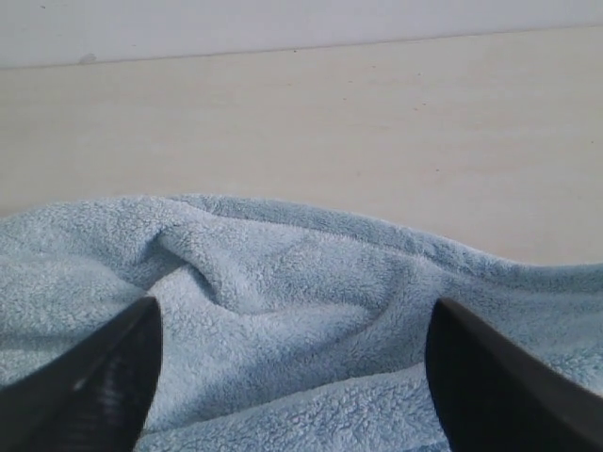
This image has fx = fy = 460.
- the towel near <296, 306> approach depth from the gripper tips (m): 0.165
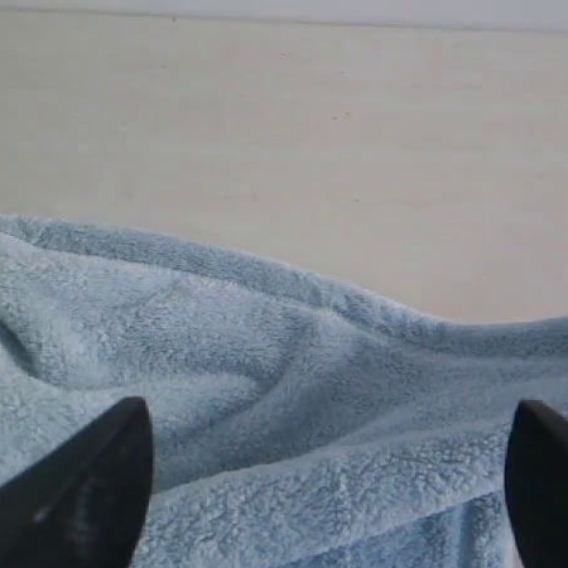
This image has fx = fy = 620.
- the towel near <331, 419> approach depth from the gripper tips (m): 0.142
